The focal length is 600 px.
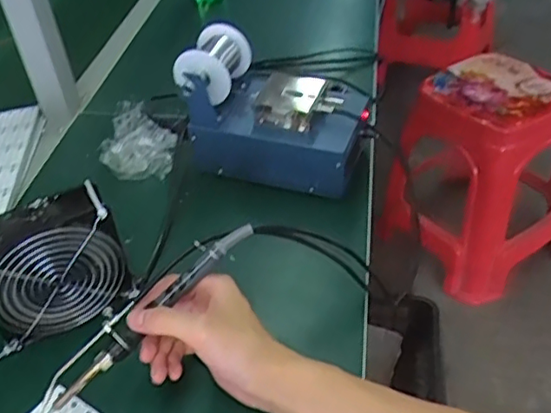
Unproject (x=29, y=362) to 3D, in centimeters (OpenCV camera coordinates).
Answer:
(-21.3, 13.5, 51.2)

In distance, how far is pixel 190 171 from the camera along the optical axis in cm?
69.3

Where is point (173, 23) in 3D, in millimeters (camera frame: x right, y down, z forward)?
(-180, -322, 1054)

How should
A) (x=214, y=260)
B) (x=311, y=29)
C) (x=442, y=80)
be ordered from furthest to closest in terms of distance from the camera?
(x=442, y=80) → (x=311, y=29) → (x=214, y=260)

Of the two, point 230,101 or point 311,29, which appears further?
point 311,29

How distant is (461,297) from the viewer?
60.39 inches

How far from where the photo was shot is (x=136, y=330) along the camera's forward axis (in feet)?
1.473

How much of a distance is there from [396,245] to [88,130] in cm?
74.8

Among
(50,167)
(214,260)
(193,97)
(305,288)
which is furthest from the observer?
(50,167)

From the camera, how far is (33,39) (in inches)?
29.43

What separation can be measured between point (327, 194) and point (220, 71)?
0.175 metres

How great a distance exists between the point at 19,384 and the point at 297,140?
0.351 meters

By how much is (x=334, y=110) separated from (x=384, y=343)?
89.8 centimetres

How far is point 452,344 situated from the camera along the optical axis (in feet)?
4.584

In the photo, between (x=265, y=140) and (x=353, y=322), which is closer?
(x=353, y=322)

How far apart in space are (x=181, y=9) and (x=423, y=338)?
86.8 cm

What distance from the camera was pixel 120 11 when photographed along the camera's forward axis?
1.115m

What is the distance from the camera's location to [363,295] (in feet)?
1.795

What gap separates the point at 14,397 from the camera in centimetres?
49.0

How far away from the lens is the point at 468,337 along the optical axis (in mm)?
1397

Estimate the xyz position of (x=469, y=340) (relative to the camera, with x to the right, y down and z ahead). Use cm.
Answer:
(44.2, 30.5, 139.4)

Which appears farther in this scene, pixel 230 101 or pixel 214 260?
pixel 230 101

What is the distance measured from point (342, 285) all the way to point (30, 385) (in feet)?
0.918
